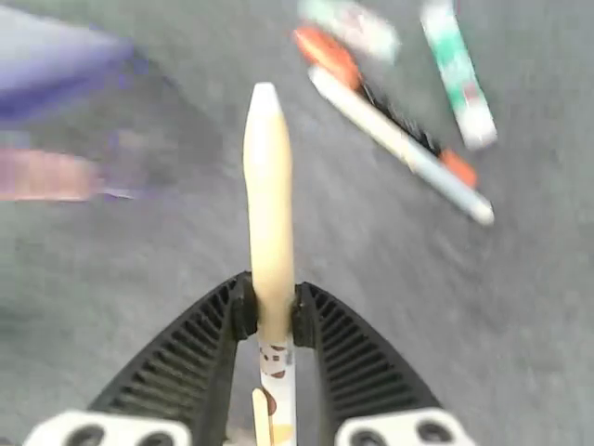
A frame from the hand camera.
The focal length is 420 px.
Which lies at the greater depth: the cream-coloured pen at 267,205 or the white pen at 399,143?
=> white pen
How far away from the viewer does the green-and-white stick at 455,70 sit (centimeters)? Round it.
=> 26
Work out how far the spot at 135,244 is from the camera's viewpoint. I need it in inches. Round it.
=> 11
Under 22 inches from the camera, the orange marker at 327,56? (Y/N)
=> Y
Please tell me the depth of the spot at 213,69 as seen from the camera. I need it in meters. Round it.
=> 0.27
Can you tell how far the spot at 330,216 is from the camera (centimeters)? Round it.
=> 28
